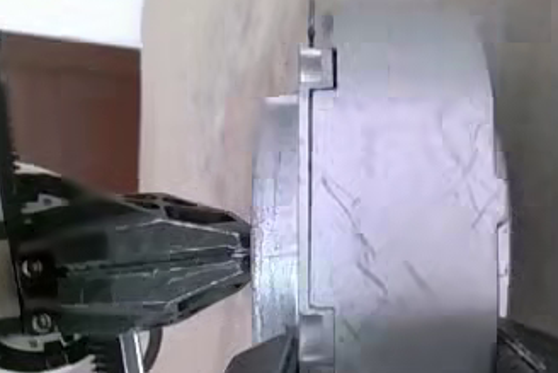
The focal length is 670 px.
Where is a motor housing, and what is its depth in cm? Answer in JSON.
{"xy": [410, 247], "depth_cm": 8.5}
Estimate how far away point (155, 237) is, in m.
0.14
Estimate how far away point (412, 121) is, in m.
0.09
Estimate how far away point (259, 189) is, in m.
0.10
